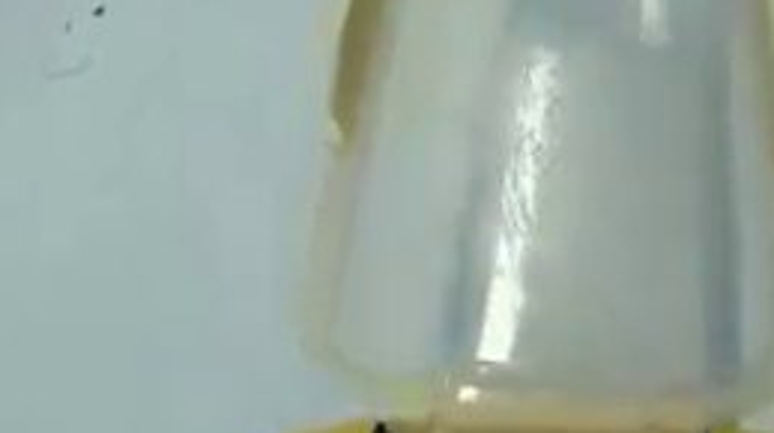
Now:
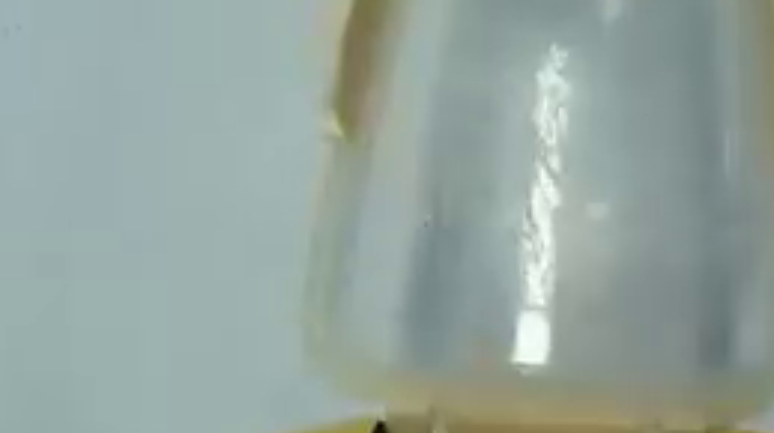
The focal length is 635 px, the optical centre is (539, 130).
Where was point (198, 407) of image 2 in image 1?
[297, 155]
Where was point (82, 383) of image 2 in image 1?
[194, 158]
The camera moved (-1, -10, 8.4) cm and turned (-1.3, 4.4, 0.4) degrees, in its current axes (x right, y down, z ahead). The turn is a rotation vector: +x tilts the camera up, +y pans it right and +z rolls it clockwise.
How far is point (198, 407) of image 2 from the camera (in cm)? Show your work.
Same point in image 1: (297, 155)
Lens distortion: too large to triangulate
Estimated depth ≈ 20.2 cm
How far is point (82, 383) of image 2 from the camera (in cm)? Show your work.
Same point in image 1: (194, 158)
Lens distortion: too large to triangulate
Estimated depth ≈ 20.5 cm
